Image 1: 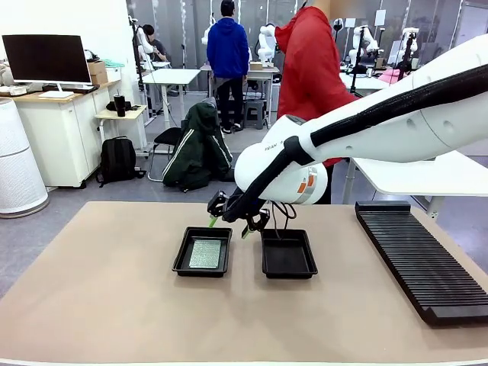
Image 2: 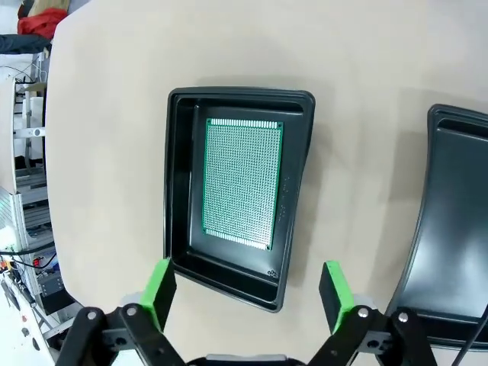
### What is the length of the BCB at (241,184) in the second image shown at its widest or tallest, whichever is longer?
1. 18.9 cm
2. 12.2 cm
2.

